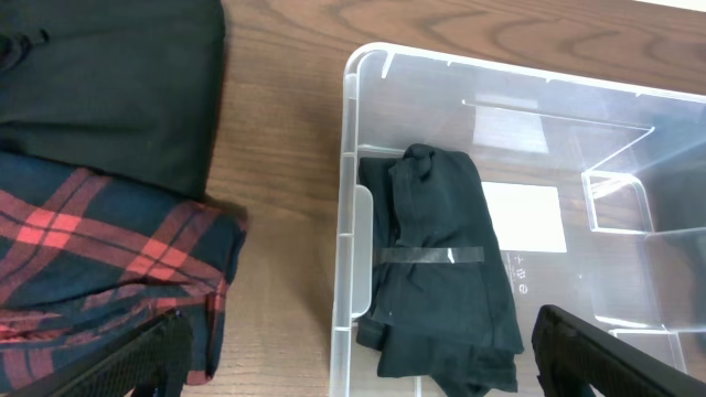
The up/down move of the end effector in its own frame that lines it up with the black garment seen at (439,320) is 6 inches down.
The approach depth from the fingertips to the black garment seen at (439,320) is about 6 inches.
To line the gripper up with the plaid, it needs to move 7 inches to the left.
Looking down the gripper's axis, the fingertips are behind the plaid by 6 inches.
